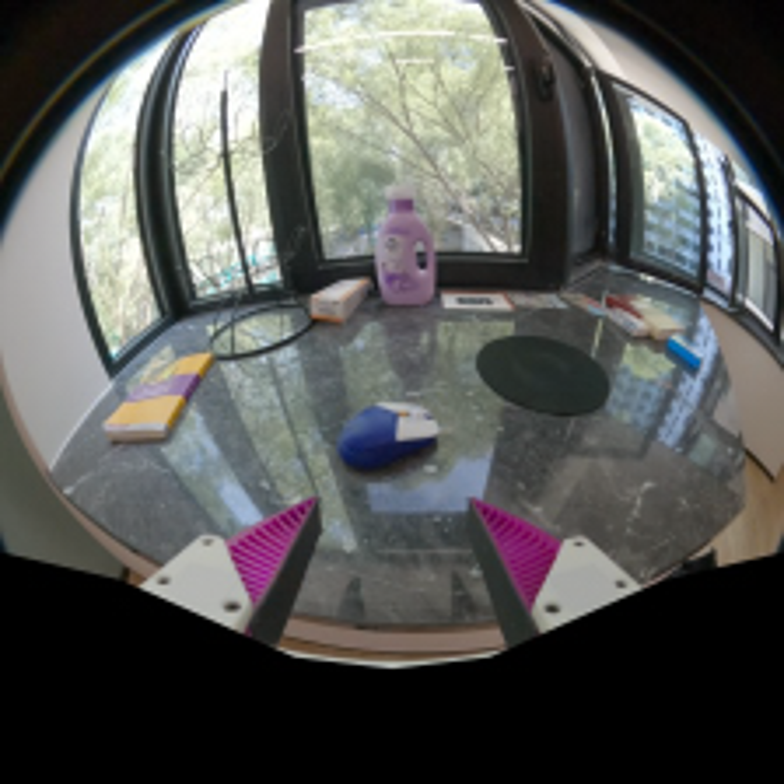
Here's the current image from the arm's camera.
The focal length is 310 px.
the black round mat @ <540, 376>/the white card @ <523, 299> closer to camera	The black round mat.
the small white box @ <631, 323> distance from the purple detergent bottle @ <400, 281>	54 cm.
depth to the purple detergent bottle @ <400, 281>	63 cm.
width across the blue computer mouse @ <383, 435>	6 cm.
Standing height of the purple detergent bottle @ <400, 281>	25 cm.
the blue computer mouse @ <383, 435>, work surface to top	4 cm.
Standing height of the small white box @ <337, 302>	6 cm.
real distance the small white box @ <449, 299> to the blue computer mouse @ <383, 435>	48 cm.
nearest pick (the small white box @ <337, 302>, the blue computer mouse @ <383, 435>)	The blue computer mouse.
